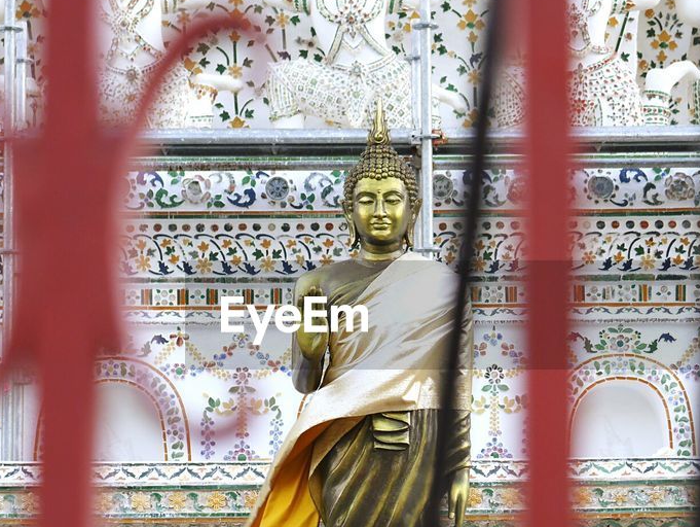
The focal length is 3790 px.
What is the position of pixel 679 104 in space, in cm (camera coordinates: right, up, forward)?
(172, 83, 1978)

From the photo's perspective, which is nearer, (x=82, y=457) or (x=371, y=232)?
(x=82, y=457)

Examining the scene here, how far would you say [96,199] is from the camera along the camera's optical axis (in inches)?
101

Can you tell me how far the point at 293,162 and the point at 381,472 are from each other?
377 inches

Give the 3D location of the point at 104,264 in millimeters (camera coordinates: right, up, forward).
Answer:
(-165, 0, 2551)

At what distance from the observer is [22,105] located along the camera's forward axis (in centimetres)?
1843

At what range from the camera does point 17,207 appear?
2610mm

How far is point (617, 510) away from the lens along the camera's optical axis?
13778 mm

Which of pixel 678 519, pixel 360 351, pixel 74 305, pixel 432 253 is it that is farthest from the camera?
pixel 432 253

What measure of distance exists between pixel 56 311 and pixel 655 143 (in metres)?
15.7

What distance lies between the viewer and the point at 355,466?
899cm

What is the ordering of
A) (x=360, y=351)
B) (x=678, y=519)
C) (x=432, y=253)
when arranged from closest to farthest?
(x=360, y=351) → (x=678, y=519) → (x=432, y=253)

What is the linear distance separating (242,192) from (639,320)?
2.07m

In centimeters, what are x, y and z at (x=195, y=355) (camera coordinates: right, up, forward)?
(-75, -45, 1844)

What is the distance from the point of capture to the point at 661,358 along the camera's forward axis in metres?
18.8

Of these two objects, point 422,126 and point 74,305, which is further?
point 422,126

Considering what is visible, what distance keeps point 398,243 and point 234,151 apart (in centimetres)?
869

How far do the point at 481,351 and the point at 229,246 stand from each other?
4.45ft

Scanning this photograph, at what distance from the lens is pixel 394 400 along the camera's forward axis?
8965 millimetres

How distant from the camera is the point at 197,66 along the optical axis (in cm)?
1929

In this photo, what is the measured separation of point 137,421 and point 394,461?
32.3ft

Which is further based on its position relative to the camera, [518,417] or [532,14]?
[518,417]

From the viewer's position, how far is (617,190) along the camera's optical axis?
18777 mm
